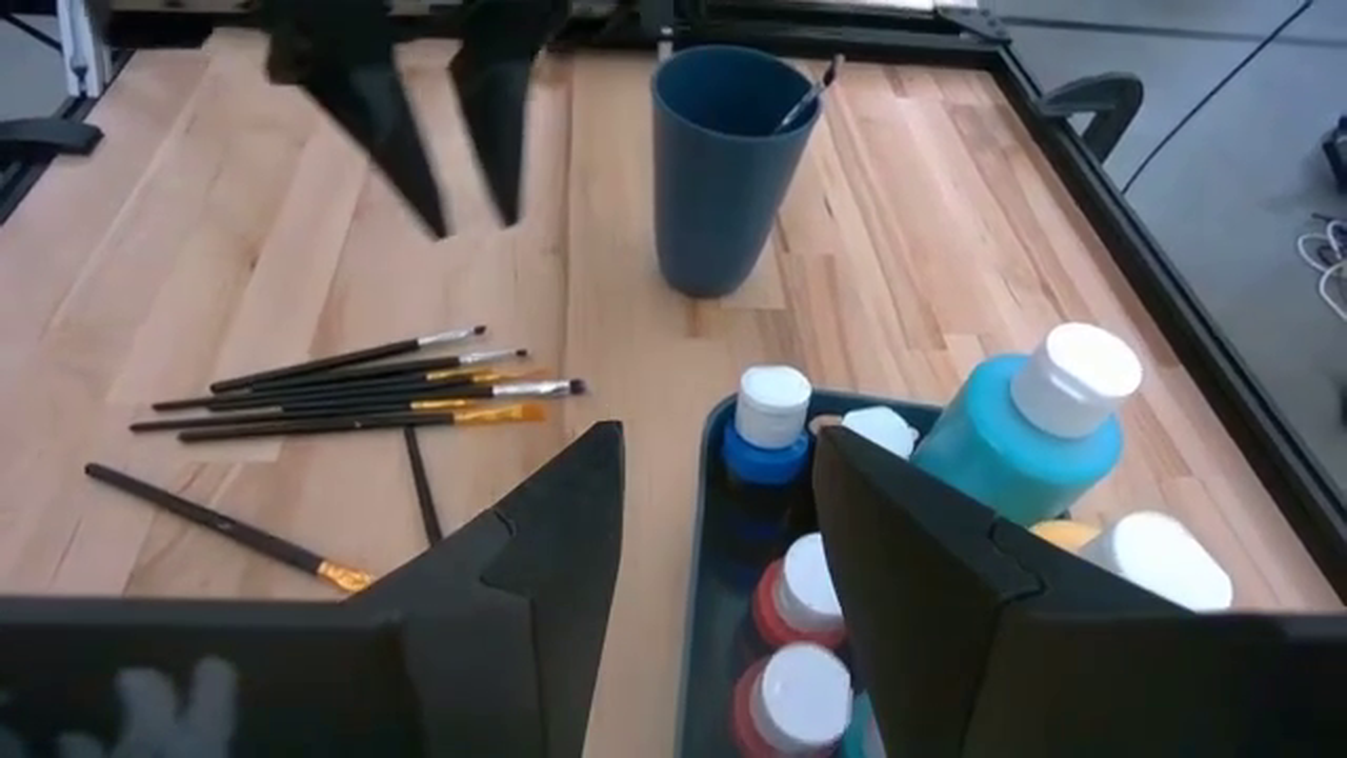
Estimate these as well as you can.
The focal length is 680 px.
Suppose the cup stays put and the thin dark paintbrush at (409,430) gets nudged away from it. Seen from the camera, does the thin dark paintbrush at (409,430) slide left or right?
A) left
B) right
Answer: A
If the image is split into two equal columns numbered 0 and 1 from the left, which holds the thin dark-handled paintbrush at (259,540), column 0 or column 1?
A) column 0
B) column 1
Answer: A
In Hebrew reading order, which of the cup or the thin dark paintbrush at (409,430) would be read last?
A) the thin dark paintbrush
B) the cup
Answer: A
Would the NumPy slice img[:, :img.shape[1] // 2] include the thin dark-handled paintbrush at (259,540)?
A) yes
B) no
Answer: A
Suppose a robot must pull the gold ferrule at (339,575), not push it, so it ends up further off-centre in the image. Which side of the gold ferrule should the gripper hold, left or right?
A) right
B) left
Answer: B
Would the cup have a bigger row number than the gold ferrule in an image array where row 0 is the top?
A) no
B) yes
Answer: A
